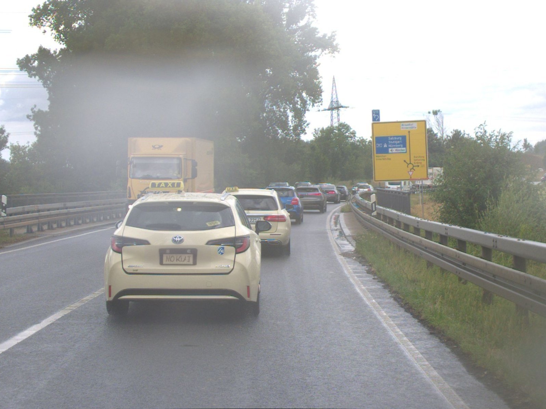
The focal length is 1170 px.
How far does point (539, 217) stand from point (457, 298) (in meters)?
13.0

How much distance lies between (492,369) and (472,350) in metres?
1.05

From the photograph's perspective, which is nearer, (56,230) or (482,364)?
(482,364)

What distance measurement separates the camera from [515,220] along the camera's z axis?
963 inches

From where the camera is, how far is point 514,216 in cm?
2445

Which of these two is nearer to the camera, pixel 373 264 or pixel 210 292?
pixel 210 292

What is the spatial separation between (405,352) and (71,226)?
2903 cm

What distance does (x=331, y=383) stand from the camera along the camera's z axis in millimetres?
9014

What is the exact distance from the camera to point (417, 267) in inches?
788

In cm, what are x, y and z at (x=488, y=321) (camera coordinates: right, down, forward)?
(224, 122, 1223)

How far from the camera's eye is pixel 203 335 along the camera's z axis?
1195 centimetres

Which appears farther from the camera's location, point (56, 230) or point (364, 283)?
point (56, 230)

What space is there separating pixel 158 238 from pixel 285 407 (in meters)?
4.80

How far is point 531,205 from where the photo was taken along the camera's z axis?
25.1m

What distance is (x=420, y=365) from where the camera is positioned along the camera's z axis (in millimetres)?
9958

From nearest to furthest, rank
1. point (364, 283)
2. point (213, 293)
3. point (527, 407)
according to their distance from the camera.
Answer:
point (527, 407), point (213, 293), point (364, 283)

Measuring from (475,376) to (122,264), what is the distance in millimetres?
4541

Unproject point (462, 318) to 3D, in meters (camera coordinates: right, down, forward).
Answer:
(2.04, 1.22, 12.66)

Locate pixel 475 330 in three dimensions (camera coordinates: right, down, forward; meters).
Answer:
(2.01, 1.24, 11.65)

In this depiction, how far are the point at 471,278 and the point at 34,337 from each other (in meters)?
5.05

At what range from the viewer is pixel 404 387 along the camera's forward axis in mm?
8850

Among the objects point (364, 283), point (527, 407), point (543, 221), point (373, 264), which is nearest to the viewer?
point (527, 407)

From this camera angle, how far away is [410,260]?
21469 mm
